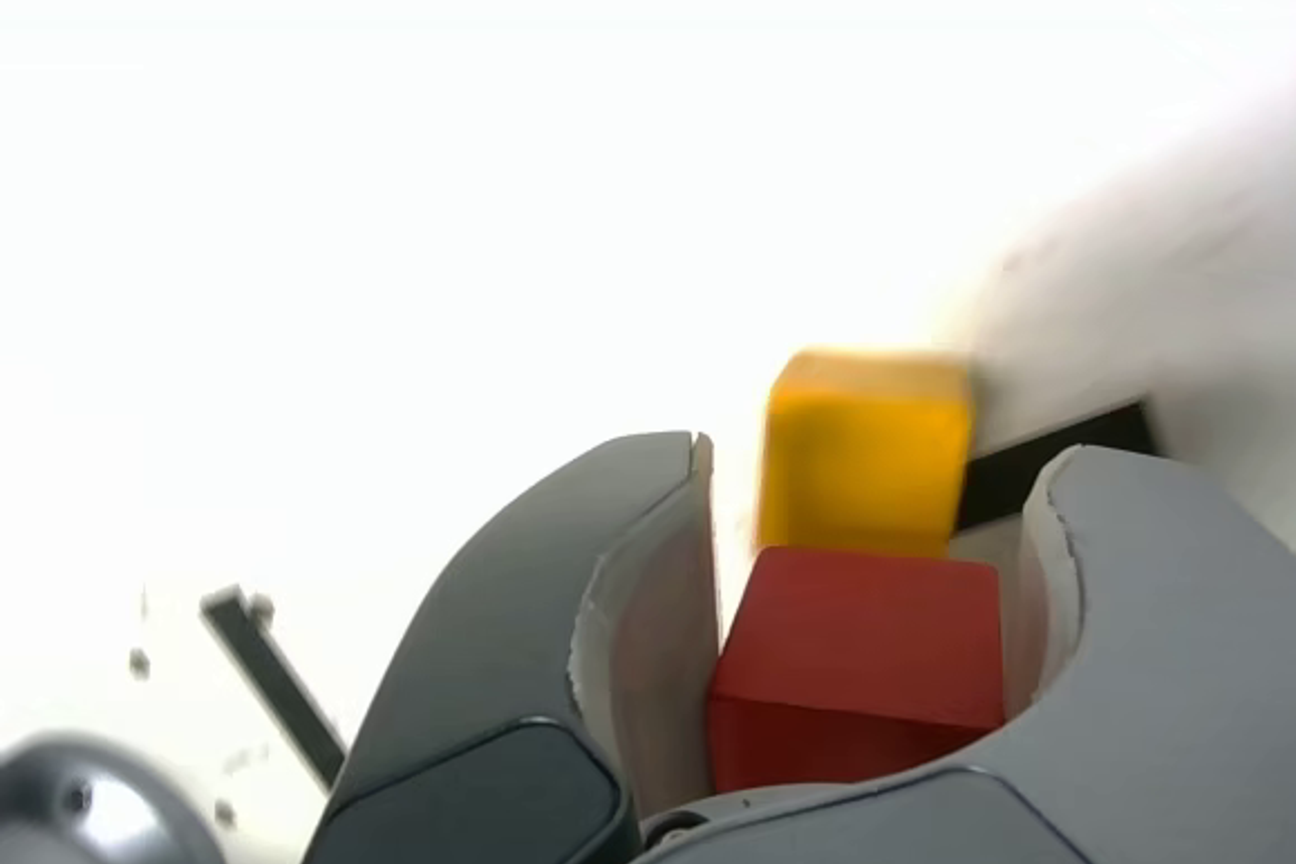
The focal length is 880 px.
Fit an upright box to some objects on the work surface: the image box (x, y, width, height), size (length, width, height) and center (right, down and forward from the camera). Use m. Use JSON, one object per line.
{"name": "yellow cube", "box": [759, 351, 215, 206], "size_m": [0.039, 0.035, 0.041], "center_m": [0.049, 0.002, 0.193]}

